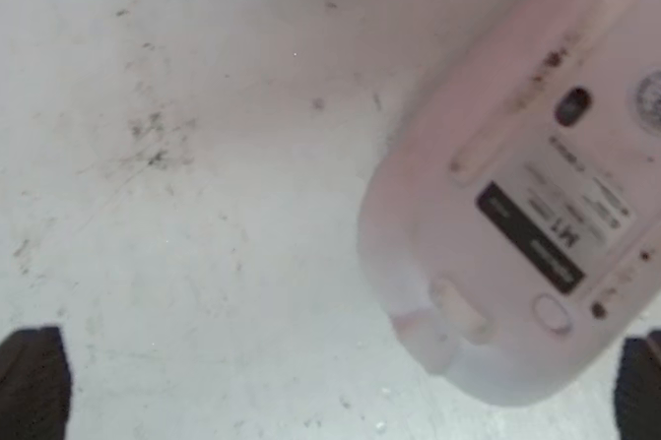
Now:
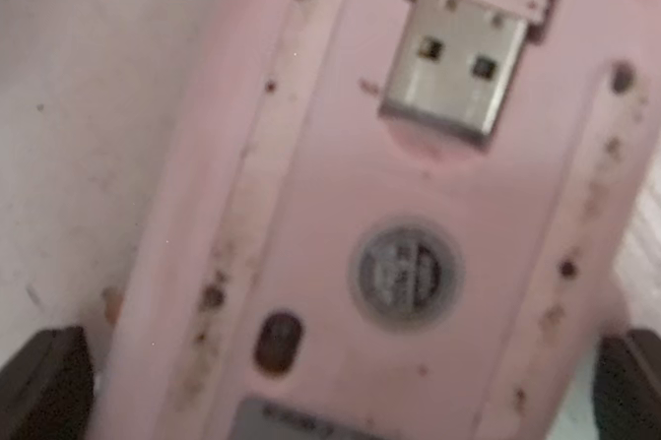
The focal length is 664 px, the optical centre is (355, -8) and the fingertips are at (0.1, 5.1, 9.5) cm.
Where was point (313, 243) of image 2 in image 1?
[618, 58]
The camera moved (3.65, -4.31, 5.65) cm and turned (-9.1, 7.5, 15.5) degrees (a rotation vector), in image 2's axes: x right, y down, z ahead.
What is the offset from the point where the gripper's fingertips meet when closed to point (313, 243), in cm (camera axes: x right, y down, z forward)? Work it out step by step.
Match in image 1: (618, 58)
Lens distortion: small
With the camera's turn undone = (618, 58) rotated by (9.1, -7.5, -15.5) degrees = (517, -106)
Parallax in y = -106 - 243 = -349 px
Pixels from centre = -106 - (-8) = -98 px
Depth = (focal length × move down - pixels from centre × move ahead) / parallax = (664 × (-4.31) - (-98) × 5.65) / (-349) = (-2861.84 - (-553.7)) / (-349) = -2308.14 / (-349) = 6.6 cm
Right of the camera ≈ -0.4 cm
Down from the camera ≈ 2.3 cm
Offset = (right, down, depth) - fingertips = (-0.4, 2.3, 6.6) - (0.1, 5.1, 9.5) = (-0.5, -2.8, -2.9) cm
Between the fingers? no
